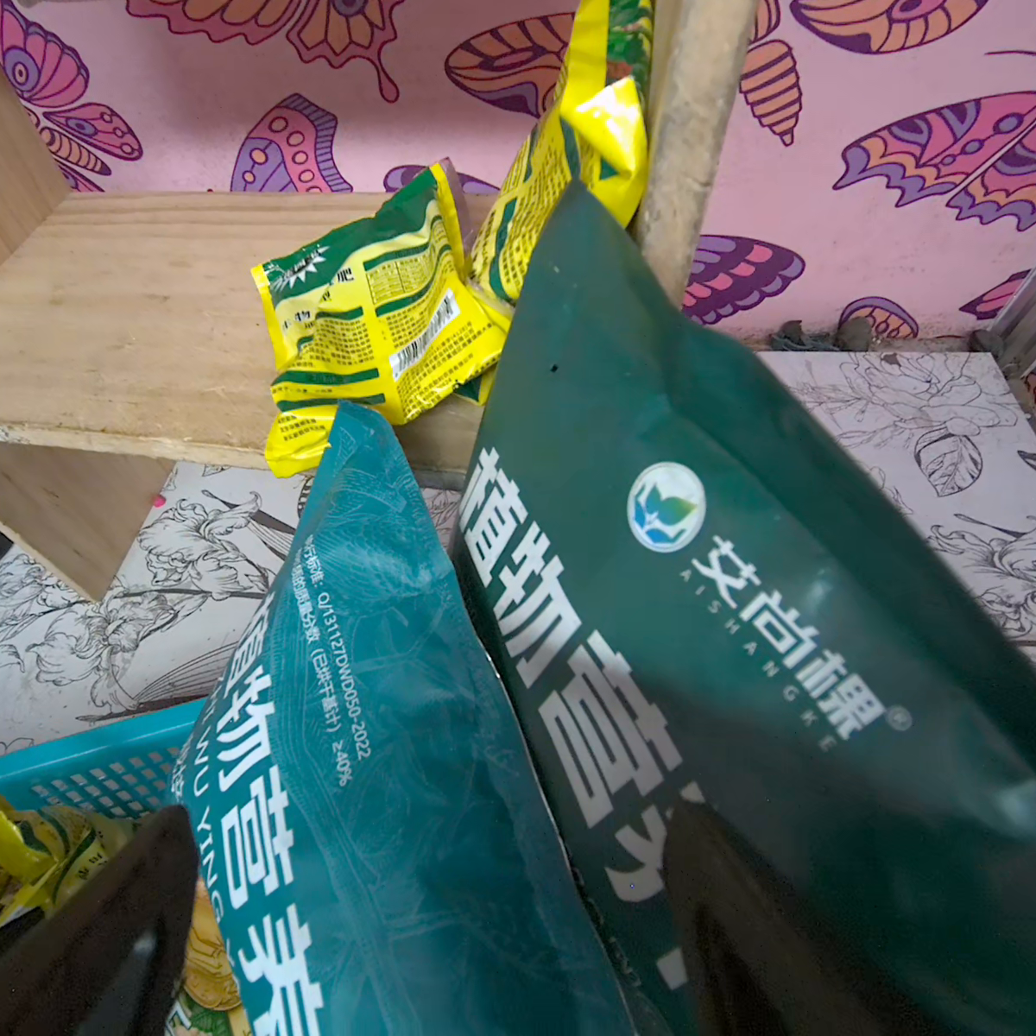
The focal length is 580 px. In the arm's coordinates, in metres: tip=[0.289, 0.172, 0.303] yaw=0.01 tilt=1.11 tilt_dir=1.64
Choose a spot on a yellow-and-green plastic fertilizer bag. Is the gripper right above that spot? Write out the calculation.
Yellow-and-green plastic fertilizer bag: pixel (383, 332)
Going straight down, the gripper lands at: (469, 885)
Error right in the picture ≈ -0.030 m
Error up in the picture ≈ 0.187 m
Picture right, in the arm's axes = (cos(yaw), sin(yaw)) = (cos(0.01), sin(0.01)) = (1.000, 0.010)
Picture up, in the arm's axes = (-sin(yaw), cos(yaw)) = (-0.010, 1.000)
Move = error right × picture right + error up × picture up = -0.030 × (1.000, 0.010) + 0.187 × (-0.010, 1.000) = (-0.032, 0.187) m
New position = tip + move = (0.289, 0.172) + (-0.032, 0.187) = (0.257, 0.359) m
Length of the move = √((-0.032)² + 0.187²) = 0.190 m
Lined up (within 0.02 m)? 0.190 ≥ 0.02, so no
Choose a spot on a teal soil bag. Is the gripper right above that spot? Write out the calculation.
Teal soil bag: pixel (746, 653)
Going straight down, the gripper lands at: (469, 885)
Error right in the picture ≈ 0.060 m
Error up in the picture ≈ 0.032 m
Picture right, in the arm's axes = (cos(yaw), sin(yaw)) = (cos(0.01), sin(0.01)) = (1.000, 0.010)
Picture up, in the arm's axes = (-sin(yaw), cos(yaw)) = (-0.010, 1.000)
Move = error right × picture right + error up × picture up = 0.060 × (1.000, 0.010) + 0.032 × (-0.010, 1.000) = (0.060, 0.033) m
New position = tip + move = (0.289, 0.172) + (0.060, 0.033) = (0.349, 0.205) m
Length of the move = √(0.060² + 0.033²) = 0.068 m
Lined up (within 0.02 m)? 0.068 ≥ 0.02, so no
